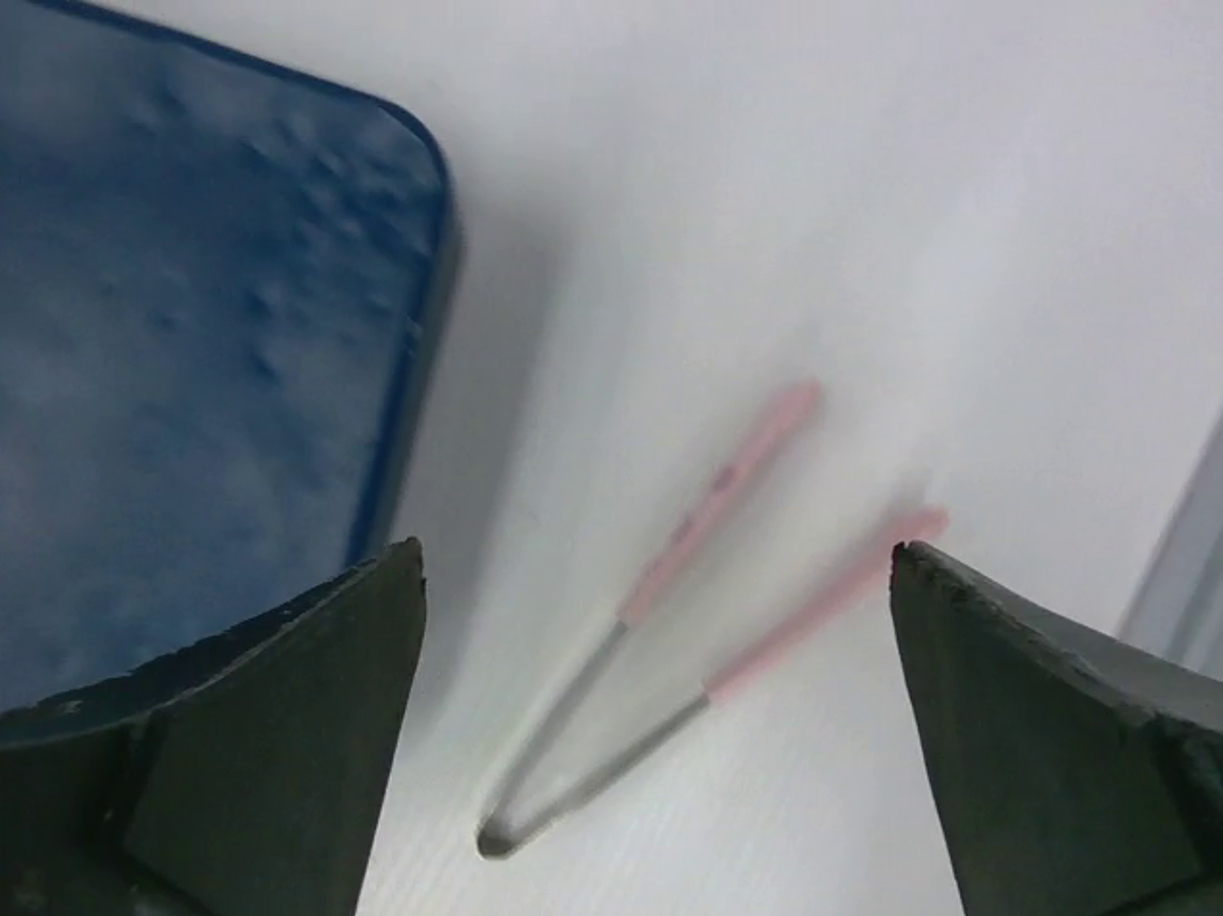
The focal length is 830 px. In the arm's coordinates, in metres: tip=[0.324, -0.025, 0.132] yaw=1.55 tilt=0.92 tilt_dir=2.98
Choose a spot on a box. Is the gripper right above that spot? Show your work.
Box: at (104, 346)
Where the gripper would land: (589, 520)
Offset right in the image ≈ -0.121 m
Offset up in the image ≈ 0.044 m
Image right, in the arm's axes = (cos(yaw), sin(yaw)) = (cos(1.55), sin(1.55)) = (0.021, 1.000)
Image up, in the arm's axes = (-sin(yaw), cos(yaw)) = (-1.000, 0.021)
Move = offset right × image right + offset up × image up = -0.121 × (0.021, 1.000) + 0.044 × (-1.000, 0.021) = (-0.047, -0.120) m
Target = tip + move = (0.324, -0.025) + (-0.047, -0.120) = (0.277, -0.145) m
Length of the move = √((-0.047)² + (-0.120)²) = 0.129 m
Lined up (within 0.02 m)? 0.129 ≥ 0.02, so no
